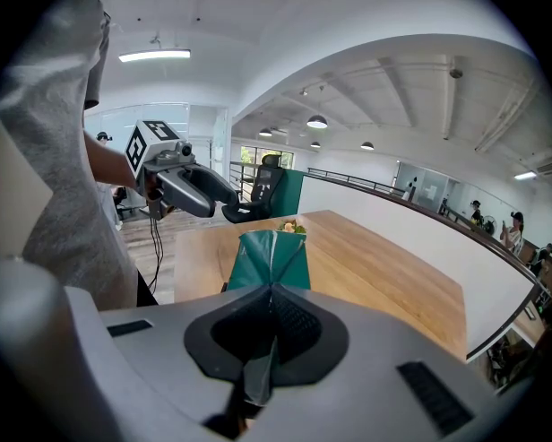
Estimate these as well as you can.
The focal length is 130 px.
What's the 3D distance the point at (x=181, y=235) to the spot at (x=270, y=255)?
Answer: about 54.8 centimetres
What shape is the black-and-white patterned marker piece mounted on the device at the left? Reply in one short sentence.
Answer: It is shaped like a cube.
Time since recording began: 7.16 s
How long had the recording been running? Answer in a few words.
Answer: 7.16 s
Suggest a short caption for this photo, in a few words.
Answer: Gripper view over a wooden office table
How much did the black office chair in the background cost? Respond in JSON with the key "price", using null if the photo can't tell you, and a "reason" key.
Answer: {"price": null, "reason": "The photo does not show what the chair cost."}
